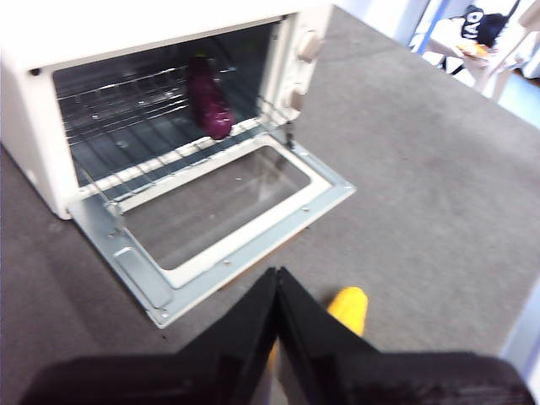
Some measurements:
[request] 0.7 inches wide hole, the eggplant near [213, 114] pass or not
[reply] No
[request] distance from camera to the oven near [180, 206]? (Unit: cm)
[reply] 48 centimetres
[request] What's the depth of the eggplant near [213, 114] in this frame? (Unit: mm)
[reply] 449 millimetres
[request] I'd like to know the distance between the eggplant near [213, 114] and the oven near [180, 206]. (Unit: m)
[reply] 0.12 metres
